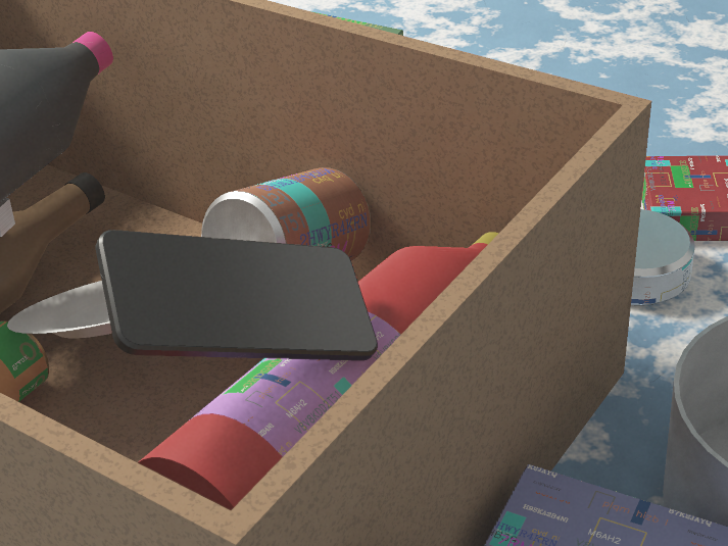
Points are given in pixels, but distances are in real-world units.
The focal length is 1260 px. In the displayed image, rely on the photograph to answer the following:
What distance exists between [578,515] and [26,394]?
1.306 feet

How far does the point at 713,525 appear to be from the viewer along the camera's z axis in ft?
2.29

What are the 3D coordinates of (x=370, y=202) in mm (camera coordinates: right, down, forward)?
(4, -52, 925)

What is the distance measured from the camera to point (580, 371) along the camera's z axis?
0.81 metres

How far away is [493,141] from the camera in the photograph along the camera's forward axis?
826 mm

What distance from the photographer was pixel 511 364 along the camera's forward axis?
2.284ft

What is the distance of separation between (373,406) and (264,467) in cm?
8.4

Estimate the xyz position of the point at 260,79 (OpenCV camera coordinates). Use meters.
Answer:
(-0.075, -0.142, 0.921)

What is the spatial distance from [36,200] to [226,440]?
540 mm

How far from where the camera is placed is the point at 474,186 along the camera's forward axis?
2.814ft

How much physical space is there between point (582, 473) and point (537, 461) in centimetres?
4.4

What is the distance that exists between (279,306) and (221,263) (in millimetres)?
38

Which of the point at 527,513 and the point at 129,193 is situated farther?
the point at 129,193

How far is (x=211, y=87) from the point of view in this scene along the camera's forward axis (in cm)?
95.7

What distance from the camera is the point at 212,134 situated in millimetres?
986

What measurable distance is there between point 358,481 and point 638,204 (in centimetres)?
31.4

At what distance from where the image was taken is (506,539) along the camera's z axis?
2.293 feet

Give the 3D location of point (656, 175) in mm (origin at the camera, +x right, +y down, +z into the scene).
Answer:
(239, -80, 1033)

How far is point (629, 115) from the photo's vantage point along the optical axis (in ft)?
2.44
